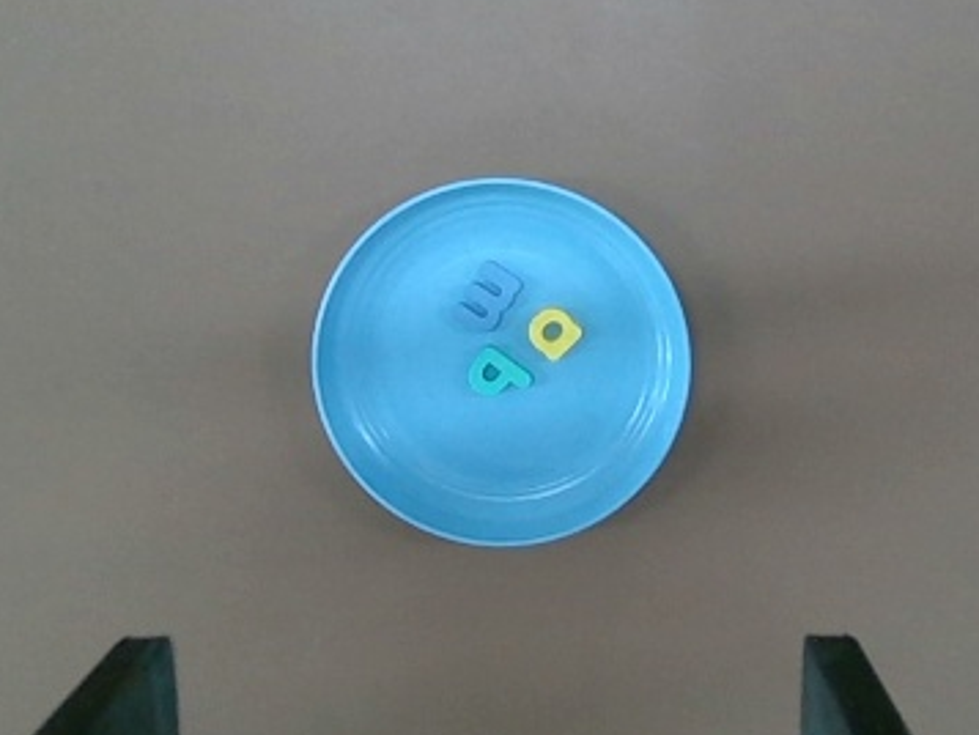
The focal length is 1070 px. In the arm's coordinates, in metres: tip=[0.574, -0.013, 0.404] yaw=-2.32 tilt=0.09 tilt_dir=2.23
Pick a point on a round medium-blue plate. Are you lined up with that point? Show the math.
Round medium-blue plate: pixel (497, 363)
Spot straight below the gripper: (551, 242)
Gap right in the picture ≈ -0.030 m
Gap up in the picture ≈ -0.063 m
Picture right, in the arm's axes = (cos(yaw), sin(yaw)) = (cos(-2.32), sin(-2.32)) = (-0.681, -0.732)
Picture up, in the arm's axes = (-sin(yaw), cos(yaw)) = (0.732, -0.681)
Move = gap right × picture right + gap up × picture up = -0.030 × (-0.681, -0.732) + (-0.063) × (0.732, -0.681) = (-0.026, 0.065) m
Target = tip + move = (0.574, -0.013) + (-0.026, 0.065) = (0.548, 0.052) m
Length of the move = √((-0.026)² + 0.065²) = 0.070 m
Lined up (within 0.02 m)? 0.070 ≥ 0.02, so no
